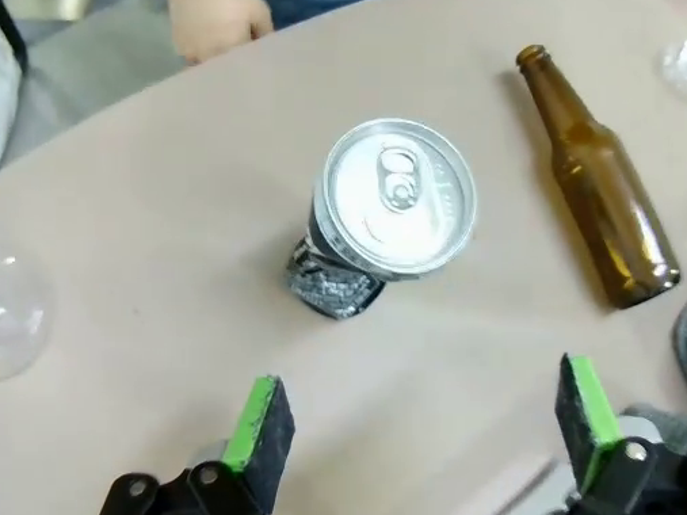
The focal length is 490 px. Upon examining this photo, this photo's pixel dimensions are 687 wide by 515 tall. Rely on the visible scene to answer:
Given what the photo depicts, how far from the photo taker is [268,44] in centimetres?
31.8

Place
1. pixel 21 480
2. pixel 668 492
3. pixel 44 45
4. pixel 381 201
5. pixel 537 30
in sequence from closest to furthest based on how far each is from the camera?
pixel 668 492
pixel 381 201
pixel 21 480
pixel 537 30
pixel 44 45

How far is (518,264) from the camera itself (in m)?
0.30

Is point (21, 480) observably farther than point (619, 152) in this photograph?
No

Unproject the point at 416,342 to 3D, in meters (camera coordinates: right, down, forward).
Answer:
(0.042, 0.048, 0.276)

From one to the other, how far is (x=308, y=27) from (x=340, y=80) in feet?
0.17

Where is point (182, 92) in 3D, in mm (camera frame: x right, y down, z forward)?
(-105, -107, 296)

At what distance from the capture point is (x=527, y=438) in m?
0.27

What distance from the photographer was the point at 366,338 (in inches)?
10.70

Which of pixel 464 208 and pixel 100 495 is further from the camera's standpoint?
pixel 100 495

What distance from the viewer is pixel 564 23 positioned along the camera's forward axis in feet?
1.25

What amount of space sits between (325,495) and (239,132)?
219mm

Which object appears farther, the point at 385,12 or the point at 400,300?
the point at 385,12

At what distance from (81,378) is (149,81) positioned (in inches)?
47.98

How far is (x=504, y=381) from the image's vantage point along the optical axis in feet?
0.91

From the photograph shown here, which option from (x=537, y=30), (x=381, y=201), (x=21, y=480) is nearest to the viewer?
(x=381, y=201)

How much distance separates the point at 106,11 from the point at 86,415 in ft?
4.92

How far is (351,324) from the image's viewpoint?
0.894ft

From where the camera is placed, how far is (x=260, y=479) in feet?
0.36

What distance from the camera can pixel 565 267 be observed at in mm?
307

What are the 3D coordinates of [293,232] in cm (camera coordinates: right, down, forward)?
(-2.9, -1.4, 28.2)

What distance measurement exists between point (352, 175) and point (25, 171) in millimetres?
231

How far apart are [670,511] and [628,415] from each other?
0.774 feet
